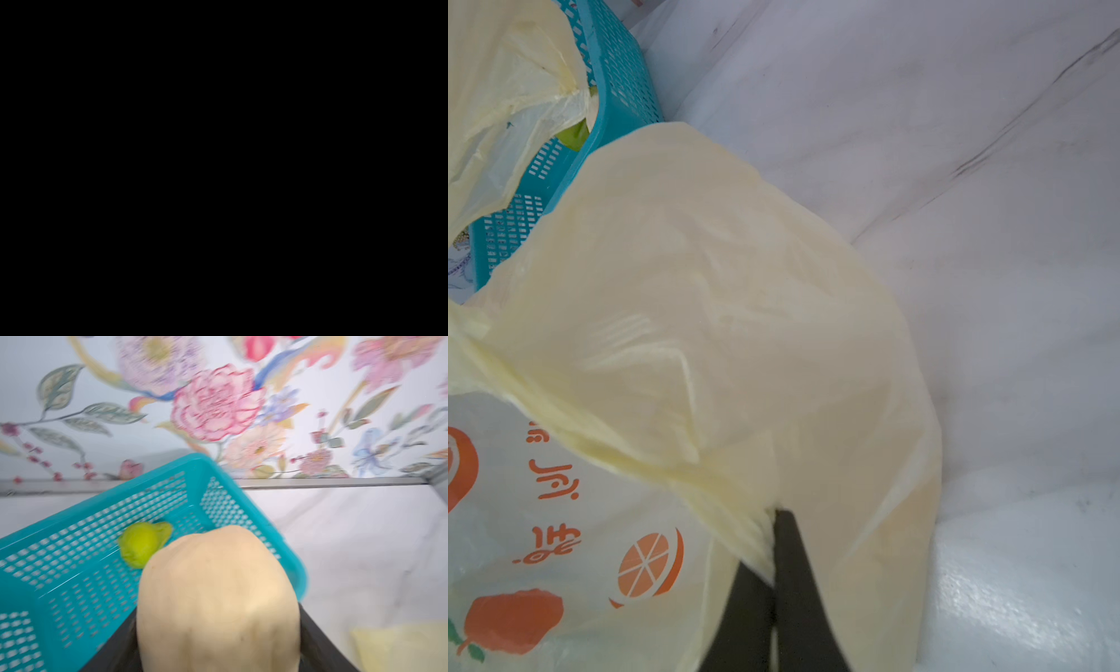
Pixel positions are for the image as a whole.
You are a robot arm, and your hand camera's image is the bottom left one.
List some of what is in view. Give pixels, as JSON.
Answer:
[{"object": "cream pear", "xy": [216, 598]}]

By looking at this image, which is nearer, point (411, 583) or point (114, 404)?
point (114, 404)

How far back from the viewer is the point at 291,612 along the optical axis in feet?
0.224

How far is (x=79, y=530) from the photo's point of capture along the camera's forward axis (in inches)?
10.18

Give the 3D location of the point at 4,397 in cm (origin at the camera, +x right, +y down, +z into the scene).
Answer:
(-30.6, -14.0, 25.3)

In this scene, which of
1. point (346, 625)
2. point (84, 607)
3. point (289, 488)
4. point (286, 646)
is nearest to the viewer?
point (286, 646)

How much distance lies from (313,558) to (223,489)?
0.772 ft

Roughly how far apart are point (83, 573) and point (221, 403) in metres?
0.343

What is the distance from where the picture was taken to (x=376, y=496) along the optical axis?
527 millimetres

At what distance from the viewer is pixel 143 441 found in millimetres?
349

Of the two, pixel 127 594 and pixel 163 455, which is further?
pixel 163 455

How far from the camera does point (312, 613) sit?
1.122 ft

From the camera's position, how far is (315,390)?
33.2 cm

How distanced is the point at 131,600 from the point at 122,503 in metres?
0.142

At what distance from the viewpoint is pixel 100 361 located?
240mm

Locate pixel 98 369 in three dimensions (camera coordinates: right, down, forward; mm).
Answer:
(-171, -170, 247)

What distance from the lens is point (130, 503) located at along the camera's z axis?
28.7cm

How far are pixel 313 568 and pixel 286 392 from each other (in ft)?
1.034
